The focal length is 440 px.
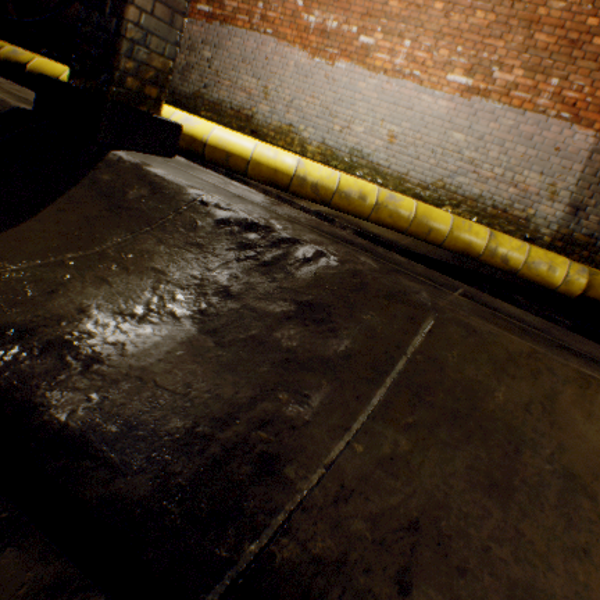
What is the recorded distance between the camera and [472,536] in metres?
1.07

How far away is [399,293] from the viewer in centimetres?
179

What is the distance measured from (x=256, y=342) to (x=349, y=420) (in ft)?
1.39

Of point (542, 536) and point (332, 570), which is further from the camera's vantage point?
point (542, 536)

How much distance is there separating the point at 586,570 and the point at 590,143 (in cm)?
614

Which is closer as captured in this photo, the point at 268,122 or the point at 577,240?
the point at 577,240

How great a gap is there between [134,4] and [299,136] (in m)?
5.25

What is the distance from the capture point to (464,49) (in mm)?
6092

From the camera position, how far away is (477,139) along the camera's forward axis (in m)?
6.24

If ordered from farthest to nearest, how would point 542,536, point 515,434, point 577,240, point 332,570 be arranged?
point 577,240 > point 515,434 > point 542,536 > point 332,570

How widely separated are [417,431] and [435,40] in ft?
21.9

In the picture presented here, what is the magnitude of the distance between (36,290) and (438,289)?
5.30 feet

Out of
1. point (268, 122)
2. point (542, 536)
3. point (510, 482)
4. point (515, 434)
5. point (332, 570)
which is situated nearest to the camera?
point (332, 570)

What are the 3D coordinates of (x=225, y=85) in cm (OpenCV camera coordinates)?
(-136, -398, 816)

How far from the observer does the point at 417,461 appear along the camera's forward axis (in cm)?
124

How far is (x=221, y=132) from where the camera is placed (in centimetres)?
474

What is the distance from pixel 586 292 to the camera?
4803 mm

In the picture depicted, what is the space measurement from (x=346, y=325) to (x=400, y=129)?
595cm

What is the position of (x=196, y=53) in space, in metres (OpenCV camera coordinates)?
(-1.94, -4.68, 8.37)

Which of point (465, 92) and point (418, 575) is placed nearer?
point (418, 575)

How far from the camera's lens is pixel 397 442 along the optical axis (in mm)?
1287

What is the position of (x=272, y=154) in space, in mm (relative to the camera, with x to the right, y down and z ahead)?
(-279, -1553, 4704)

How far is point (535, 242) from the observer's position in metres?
6.08
